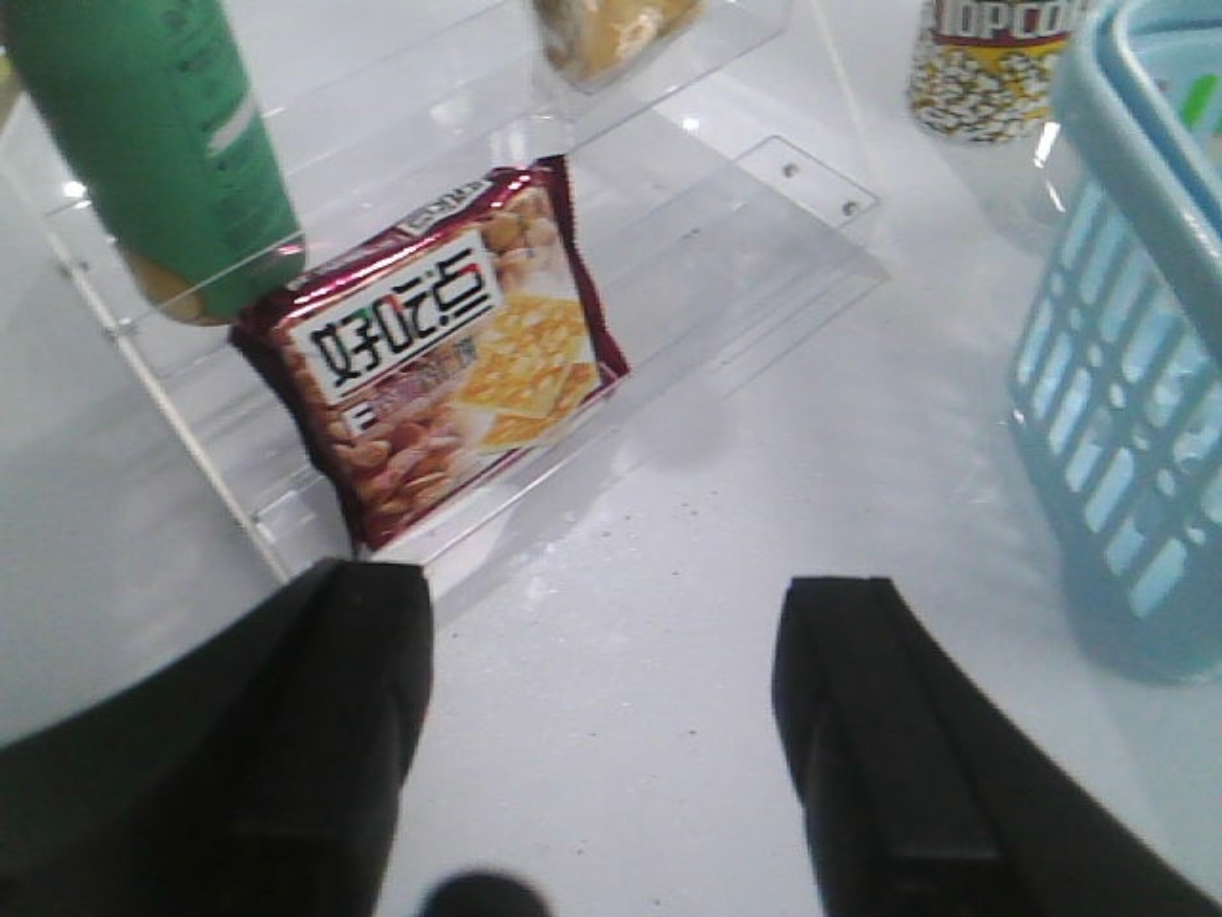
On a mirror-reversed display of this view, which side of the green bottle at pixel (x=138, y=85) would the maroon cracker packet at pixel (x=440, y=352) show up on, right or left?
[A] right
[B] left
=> B
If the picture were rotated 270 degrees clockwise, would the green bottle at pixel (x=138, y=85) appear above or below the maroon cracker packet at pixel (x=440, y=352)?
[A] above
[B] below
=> B
